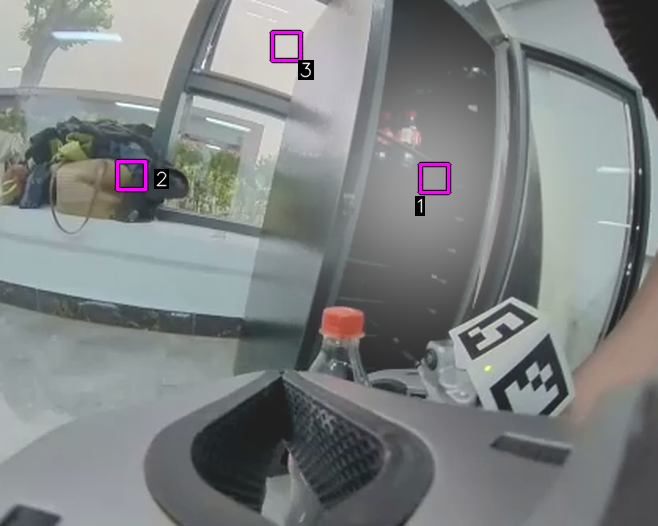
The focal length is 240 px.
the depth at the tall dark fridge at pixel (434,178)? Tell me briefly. 53.2 centimeters.
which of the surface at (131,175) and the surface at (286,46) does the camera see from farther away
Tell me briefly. It's the surface at (286,46).
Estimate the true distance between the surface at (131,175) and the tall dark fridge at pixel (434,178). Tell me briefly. My estimate is 89.8 centimeters.
